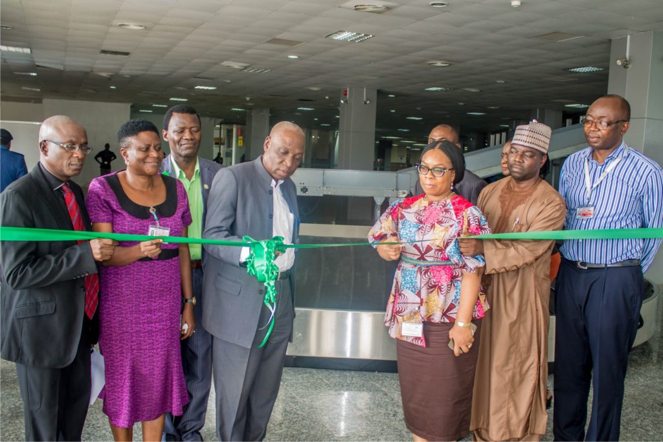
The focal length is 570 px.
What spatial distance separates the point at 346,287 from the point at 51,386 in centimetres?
444

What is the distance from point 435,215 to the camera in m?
2.81

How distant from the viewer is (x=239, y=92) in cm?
2083

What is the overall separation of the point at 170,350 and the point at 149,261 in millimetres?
475

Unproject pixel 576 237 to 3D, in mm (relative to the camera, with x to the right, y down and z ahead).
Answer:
(1276, 84, 2967)

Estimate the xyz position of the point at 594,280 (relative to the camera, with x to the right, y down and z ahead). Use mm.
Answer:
(1483, 336, 3219)

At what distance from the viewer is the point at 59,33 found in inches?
475

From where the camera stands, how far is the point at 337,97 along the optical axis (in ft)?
69.4

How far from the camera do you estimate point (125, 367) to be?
8.98ft

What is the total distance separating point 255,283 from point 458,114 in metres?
23.9

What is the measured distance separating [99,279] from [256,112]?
1007 inches

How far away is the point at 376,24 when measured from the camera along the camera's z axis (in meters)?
10.1

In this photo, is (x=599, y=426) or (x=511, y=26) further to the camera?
(x=511, y=26)

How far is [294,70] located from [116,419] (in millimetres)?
13837

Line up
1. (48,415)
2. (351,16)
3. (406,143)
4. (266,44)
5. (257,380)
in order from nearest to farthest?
(48,415), (257,380), (351,16), (266,44), (406,143)

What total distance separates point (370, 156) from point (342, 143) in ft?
3.49

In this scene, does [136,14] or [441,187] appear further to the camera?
[136,14]

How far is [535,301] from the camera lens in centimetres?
319

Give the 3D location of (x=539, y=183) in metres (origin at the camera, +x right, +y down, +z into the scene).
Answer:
(1.16, -0.21, 3.20)

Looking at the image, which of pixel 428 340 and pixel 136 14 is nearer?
pixel 428 340

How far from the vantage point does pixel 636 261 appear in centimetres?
320

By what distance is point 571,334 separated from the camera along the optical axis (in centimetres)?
333

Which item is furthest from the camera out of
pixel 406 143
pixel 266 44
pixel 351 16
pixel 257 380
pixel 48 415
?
pixel 406 143
